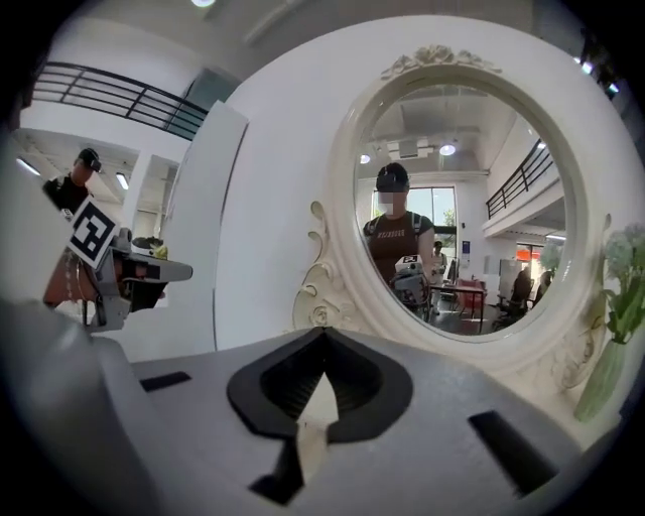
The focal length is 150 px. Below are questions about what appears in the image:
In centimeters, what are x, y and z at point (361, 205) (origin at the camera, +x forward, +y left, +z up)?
(26.6, -6.8, 8.9)

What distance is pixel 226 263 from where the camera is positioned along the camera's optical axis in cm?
64.0

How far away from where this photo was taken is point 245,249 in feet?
1.806

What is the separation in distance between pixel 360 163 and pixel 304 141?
10.72 inches

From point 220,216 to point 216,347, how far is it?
75.2 centimetres

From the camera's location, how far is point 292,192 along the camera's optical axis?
42.9cm

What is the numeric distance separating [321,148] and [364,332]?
0.463m

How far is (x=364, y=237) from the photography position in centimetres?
25.6

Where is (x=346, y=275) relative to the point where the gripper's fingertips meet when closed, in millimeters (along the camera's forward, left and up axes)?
(147, -44, 16)

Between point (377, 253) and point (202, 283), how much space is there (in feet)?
2.752

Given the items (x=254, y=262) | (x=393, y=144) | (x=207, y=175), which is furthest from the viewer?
(x=207, y=175)

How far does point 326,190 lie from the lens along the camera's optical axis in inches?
11.35

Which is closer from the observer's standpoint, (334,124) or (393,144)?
(393,144)

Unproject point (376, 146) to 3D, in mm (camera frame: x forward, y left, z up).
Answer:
(259, -105, 215)

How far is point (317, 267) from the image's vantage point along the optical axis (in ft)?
0.963

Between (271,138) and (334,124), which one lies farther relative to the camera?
(271,138)

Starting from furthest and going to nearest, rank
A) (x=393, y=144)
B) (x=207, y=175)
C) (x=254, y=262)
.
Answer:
(x=207, y=175) → (x=254, y=262) → (x=393, y=144)

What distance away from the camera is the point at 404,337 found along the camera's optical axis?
0.632ft

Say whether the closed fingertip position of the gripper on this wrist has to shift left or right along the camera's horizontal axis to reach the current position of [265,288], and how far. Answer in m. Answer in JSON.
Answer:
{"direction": "left", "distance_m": 0.183}

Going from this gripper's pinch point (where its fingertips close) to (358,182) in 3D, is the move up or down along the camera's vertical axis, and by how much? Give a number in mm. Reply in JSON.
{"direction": "up", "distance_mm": 189}

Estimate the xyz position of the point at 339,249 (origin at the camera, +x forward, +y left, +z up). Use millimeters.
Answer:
(263, -26, 7)

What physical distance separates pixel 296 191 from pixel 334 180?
0.178 meters

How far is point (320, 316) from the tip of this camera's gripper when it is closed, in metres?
0.170

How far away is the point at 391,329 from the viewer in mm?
204

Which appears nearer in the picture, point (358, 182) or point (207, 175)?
point (358, 182)

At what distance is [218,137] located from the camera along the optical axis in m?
0.612

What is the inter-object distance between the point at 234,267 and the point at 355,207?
565 millimetres
